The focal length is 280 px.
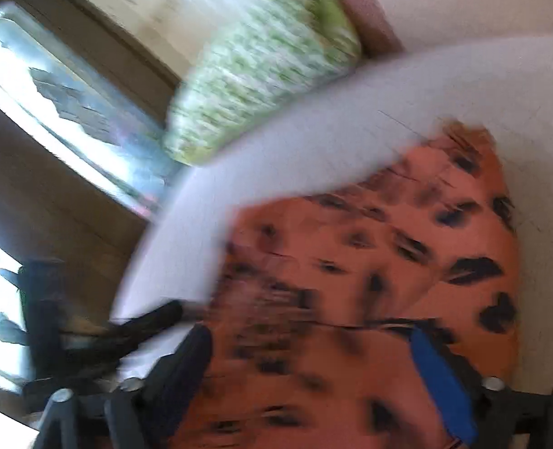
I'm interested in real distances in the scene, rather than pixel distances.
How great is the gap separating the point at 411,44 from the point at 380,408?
1.760 feet

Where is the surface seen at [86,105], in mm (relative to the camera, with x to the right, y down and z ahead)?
(-845, -528, 937)

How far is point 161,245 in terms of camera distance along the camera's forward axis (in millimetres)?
557

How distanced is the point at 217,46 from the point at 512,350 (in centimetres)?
68.9

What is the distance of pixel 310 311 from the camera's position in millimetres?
177

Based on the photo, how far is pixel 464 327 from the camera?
10.7 centimetres

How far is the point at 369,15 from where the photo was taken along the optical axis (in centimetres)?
39.6

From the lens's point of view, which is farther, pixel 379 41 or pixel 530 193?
pixel 379 41

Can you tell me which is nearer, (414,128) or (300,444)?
(300,444)

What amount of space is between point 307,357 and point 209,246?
0.28 metres

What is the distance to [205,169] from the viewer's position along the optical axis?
63.5 cm

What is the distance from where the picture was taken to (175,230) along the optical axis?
0.54 metres

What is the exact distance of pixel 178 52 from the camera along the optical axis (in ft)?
3.27

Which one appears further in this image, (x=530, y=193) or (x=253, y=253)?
(x=253, y=253)

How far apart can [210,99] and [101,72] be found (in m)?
0.81

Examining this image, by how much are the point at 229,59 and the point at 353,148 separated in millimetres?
370

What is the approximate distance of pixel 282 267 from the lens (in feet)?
0.71

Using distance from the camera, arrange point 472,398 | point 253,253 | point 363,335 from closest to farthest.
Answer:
point 472,398, point 363,335, point 253,253

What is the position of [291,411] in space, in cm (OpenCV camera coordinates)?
(0.6, 10.8, 13.6)

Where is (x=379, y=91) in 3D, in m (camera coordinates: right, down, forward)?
(0.148, -0.202, 0.363)

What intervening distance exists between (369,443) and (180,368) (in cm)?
9.7

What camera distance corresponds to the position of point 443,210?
154mm

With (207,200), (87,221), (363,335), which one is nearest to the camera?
(363,335)
